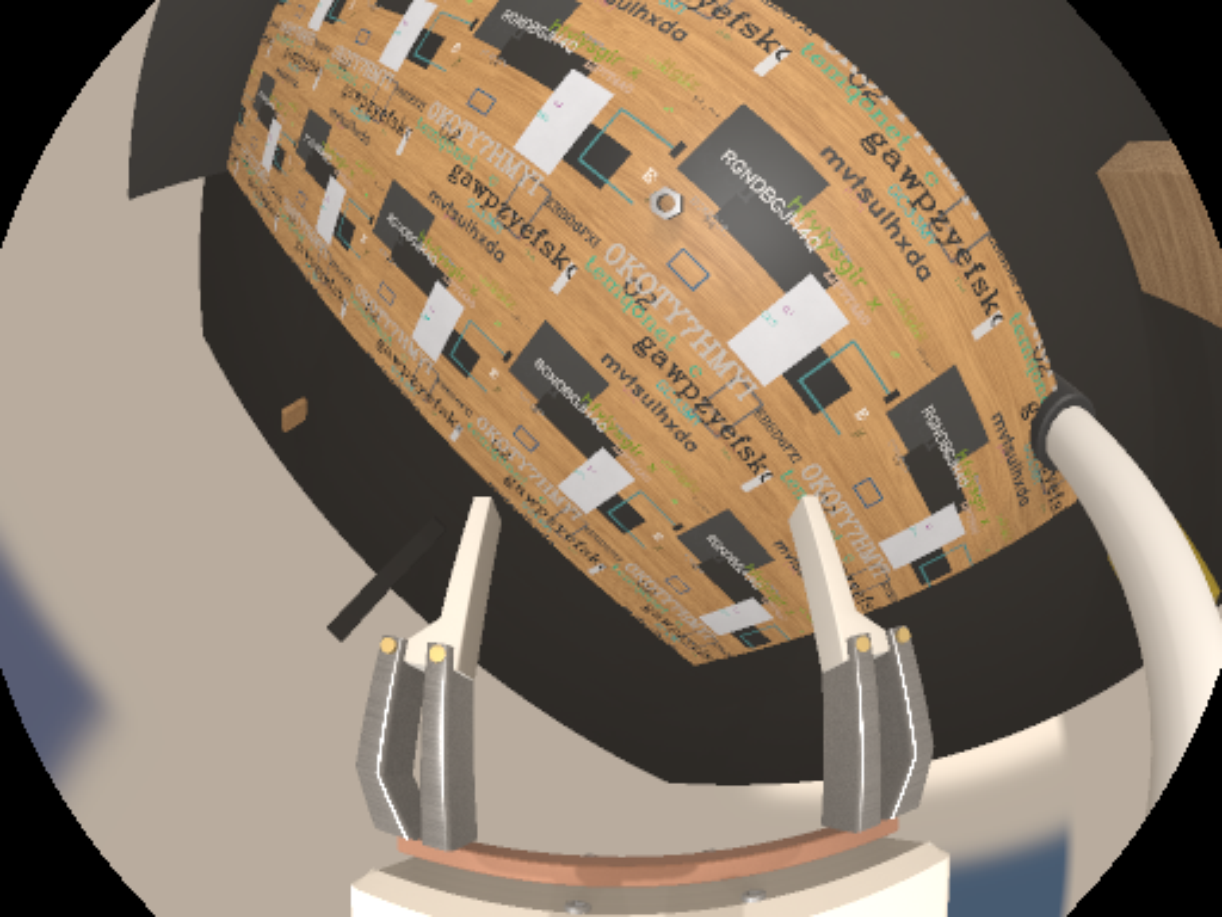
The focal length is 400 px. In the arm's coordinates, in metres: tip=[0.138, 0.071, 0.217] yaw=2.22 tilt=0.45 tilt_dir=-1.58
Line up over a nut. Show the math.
Nut: pixel (657, 204)
Where the gripper would land: (736, 322)
Error right in the image ≈ -0.073 m
Error up in the image ≈ 0.102 m
Image right, in the arm's axes = (cos(yaw), sin(yaw)) = (cos(2.22), sin(2.22)) = (-0.605, 0.797)
Image up, in the arm's axes = (-sin(yaw), cos(yaw)) = (-0.797, -0.605)
Move = error right × image right + error up × image up = -0.073 × (-0.605, 0.797) + 0.102 × (-0.797, -0.605) = (-0.037, -0.120) m
Target = tip + move = (0.138, 0.071) + (-0.037, -0.120) = (0.101, -0.049) m
Length of the move = √((-0.037)² + (-0.120)²) = 0.126 m
Lined up before the move (within 0.02 m)? 0.126 ≥ 0.02, so no
